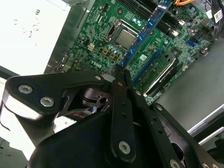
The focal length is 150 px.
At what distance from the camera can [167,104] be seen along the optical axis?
0.344m

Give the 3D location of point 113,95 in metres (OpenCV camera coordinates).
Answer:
(0.001, 0.008, 0.106)

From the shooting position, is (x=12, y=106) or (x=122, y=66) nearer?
(x=12, y=106)

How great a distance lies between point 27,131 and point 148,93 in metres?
0.257

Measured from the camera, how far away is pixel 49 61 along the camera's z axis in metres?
0.198

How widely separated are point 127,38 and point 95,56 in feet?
0.257

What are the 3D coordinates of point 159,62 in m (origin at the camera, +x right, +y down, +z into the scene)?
(0.094, -0.042, 0.292)

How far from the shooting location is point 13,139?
7.9cm

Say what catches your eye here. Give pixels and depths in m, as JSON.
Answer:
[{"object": "motherboard", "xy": [153, 39], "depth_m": 0.312}]

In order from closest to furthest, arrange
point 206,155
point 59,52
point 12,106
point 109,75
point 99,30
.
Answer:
point 12,106
point 206,155
point 109,75
point 59,52
point 99,30

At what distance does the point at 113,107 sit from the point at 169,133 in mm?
50

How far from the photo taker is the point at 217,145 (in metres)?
1.127

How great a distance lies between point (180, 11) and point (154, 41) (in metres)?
0.071

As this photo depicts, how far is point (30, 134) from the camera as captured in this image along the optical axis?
67 mm

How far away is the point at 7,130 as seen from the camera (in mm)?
80

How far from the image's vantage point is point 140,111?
10.5 cm

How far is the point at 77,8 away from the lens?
0.198 meters

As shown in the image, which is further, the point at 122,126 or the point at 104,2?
the point at 104,2
